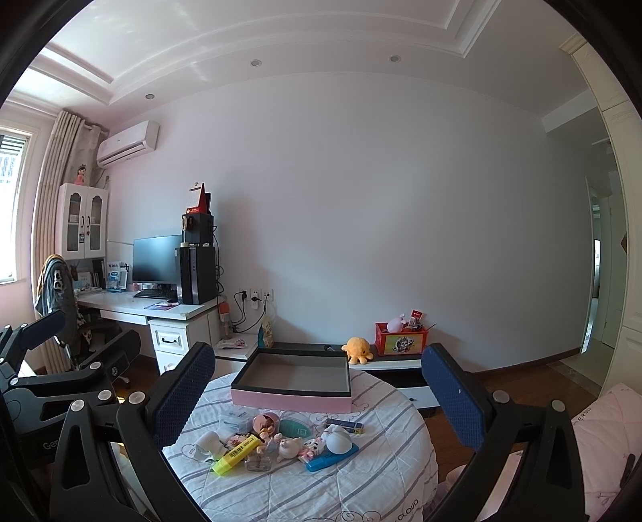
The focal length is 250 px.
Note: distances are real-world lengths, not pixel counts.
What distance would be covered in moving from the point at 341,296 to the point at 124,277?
1938mm

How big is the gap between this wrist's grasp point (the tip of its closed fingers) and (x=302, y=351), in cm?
63.5

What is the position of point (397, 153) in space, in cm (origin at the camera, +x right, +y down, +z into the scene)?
(59.8, -89.4, 159.1)

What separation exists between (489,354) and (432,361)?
86.44 inches

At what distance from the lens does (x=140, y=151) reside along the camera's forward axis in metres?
1.665

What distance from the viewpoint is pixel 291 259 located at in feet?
5.554

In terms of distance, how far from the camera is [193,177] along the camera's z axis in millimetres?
1700

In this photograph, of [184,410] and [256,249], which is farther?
[256,249]

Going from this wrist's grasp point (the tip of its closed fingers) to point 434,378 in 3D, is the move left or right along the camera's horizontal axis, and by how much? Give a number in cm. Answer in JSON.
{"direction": "right", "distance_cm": 5.1}

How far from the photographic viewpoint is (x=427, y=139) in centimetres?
156.3

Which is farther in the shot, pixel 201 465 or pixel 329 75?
pixel 329 75

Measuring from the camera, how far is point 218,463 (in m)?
0.300

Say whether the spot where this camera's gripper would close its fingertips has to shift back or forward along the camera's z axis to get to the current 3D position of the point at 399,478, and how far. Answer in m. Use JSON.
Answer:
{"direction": "forward", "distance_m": 0.155}

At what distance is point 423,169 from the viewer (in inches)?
62.50

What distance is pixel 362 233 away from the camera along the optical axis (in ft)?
5.418

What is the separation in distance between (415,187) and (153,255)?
2014 mm

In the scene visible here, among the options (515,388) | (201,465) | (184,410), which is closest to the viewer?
(184,410)

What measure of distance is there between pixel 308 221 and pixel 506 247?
5.302 feet

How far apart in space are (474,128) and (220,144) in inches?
83.94

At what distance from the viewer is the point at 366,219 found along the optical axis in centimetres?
164.3

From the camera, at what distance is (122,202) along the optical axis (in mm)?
1769

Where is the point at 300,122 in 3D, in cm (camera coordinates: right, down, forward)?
(-12.1, -115.2, 161.6)

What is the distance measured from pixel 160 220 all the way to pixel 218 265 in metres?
0.703

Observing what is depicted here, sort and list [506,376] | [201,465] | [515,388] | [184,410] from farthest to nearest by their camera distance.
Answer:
[506,376], [515,388], [201,465], [184,410]

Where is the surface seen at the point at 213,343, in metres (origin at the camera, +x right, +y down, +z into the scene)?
(-0.684, 0.456, 1.502)

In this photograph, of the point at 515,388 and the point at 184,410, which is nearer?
the point at 184,410

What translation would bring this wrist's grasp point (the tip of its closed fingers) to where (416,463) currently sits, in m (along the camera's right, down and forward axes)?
(0.175, 0.293, 0.185)
